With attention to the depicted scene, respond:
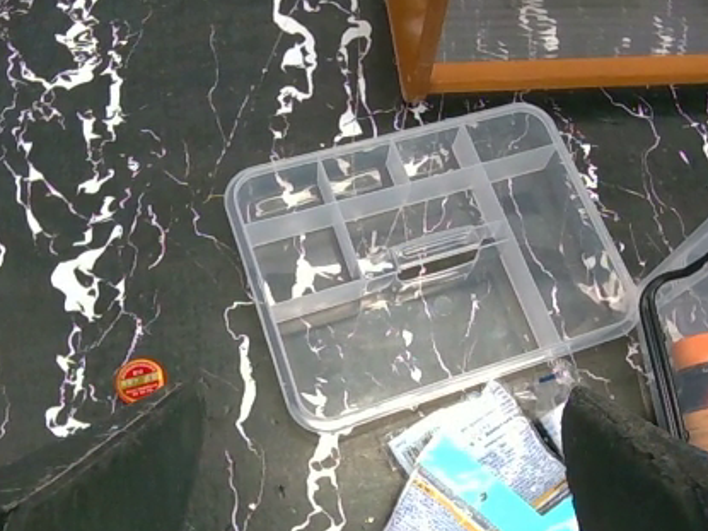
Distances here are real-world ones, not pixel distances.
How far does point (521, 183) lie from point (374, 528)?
22.6 cm

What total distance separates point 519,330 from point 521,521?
0.352 ft

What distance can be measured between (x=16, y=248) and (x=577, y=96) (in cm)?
36.1

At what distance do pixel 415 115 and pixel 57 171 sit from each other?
0.723ft

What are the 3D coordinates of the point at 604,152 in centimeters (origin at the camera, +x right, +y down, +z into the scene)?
(16.4, -7.3, 43.5)

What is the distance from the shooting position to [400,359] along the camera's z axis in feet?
1.217

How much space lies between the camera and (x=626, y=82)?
1.436ft

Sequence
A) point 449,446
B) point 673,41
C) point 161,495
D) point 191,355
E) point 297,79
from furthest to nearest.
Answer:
point 673,41
point 297,79
point 191,355
point 449,446
point 161,495

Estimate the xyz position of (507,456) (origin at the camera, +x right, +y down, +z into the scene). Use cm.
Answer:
(8.0, 9.9, 33.8)

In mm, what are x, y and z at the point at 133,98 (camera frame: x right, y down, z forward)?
(-136, -103, 429)

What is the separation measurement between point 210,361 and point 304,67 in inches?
7.97

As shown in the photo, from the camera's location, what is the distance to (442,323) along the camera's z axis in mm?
381

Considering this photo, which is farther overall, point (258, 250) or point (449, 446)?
point (258, 250)

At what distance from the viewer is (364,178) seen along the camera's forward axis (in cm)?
40.8

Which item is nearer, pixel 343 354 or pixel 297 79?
pixel 343 354

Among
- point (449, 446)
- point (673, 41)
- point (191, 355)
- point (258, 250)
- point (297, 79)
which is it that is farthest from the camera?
point (673, 41)

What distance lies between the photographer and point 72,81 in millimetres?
432

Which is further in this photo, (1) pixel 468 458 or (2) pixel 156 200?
(2) pixel 156 200

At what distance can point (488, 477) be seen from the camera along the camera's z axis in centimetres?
33.3

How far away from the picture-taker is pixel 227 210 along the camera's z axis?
1.230 feet

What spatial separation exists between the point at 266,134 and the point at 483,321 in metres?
0.176

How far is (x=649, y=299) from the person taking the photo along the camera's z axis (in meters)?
0.320

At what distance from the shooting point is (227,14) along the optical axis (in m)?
0.460
